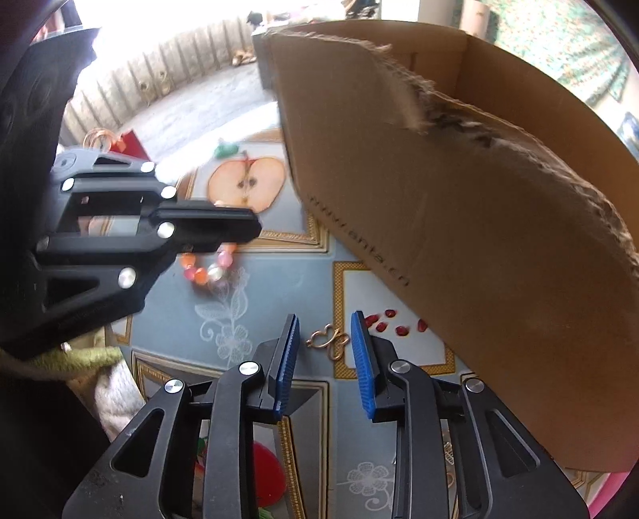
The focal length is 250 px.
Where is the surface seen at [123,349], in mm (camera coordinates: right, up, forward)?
(-171, -74, 145)

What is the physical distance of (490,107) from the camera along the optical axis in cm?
18.4

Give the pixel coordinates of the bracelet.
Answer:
(204, 274)

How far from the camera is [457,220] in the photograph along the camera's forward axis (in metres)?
0.08

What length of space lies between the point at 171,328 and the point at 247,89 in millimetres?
1790

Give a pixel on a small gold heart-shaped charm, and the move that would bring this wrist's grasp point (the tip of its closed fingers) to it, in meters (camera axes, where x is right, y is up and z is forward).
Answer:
(326, 340), offset (-0.001, -0.014, 0.024)

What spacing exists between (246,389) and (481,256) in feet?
0.32

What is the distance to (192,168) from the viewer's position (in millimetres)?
227

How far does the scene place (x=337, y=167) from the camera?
0.12 meters

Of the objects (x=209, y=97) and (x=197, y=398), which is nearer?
(x=197, y=398)

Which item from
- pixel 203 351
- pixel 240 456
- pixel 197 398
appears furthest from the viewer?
pixel 203 351

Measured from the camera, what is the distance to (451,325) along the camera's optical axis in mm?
129

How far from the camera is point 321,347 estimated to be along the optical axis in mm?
152

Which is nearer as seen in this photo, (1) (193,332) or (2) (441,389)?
(2) (441,389)

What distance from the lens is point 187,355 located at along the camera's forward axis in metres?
0.15

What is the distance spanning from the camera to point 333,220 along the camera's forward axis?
0.552ft

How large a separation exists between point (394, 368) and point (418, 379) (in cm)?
1.0

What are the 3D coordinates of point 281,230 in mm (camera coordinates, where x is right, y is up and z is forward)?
(-35, 25, 191)

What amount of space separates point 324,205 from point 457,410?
0.14 meters
